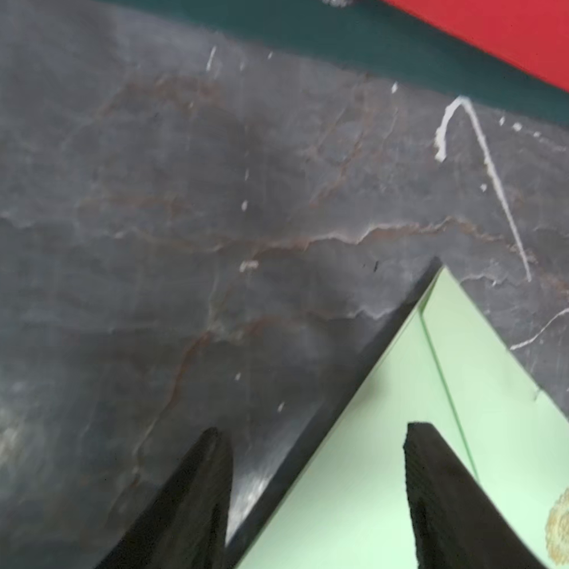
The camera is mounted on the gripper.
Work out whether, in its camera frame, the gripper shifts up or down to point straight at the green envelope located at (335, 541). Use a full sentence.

Pointing the TCP at the green envelope located at (335, 541) means moving it in the image down.

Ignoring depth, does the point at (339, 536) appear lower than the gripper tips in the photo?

Yes.

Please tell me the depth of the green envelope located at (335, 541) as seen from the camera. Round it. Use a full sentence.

From the viewpoint of this photo, the green envelope located at (335, 541) is 4 inches away.

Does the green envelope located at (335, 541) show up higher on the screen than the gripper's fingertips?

No.

